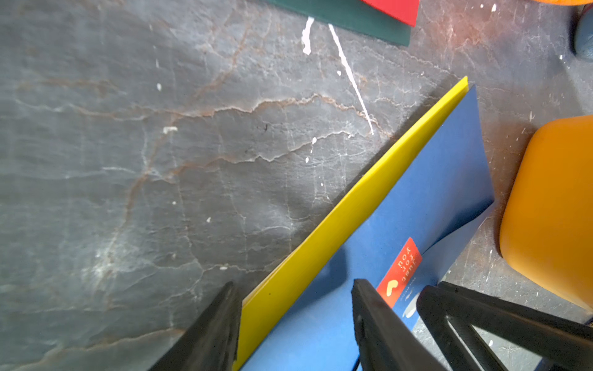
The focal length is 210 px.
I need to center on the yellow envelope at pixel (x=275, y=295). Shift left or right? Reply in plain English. From the hand's current position, the yellow envelope at pixel (x=275, y=295) is to the left.
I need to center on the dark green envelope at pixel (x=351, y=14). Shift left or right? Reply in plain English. From the hand's current position, the dark green envelope at pixel (x=351, y=14) is to the right.
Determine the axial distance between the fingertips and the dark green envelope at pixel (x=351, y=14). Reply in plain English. Along the gripper's pointing direction, the dark green envelope at pixel (x=351, y=14) lies ahead of the fingertips by 6.6 cm.
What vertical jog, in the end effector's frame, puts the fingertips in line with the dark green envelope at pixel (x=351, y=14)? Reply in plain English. On the wrist cam picture, the dark green envelope at pixel (x=351, y=14) is away from where the fingers aim, vertically, by 10.9 cm up.
